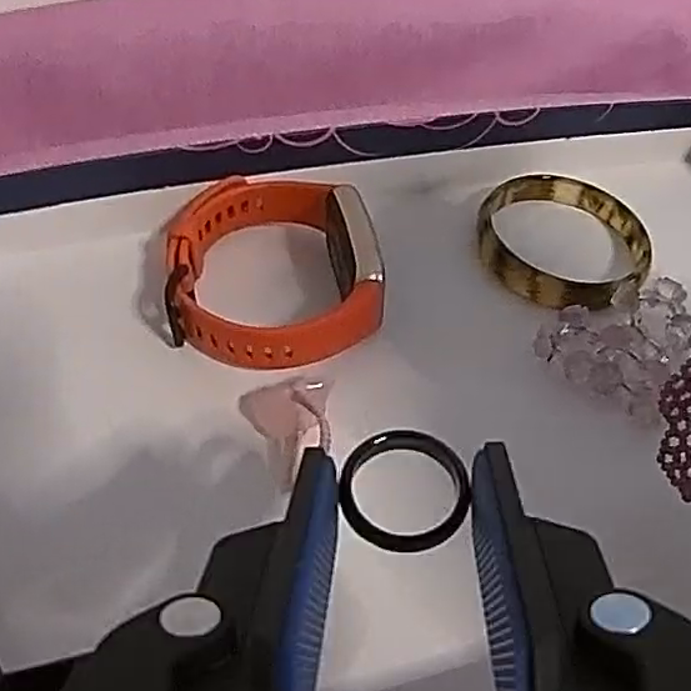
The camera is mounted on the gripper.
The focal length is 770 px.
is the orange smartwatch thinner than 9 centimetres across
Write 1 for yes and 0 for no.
1
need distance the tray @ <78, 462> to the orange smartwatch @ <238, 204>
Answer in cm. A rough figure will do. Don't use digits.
Ten centimetres
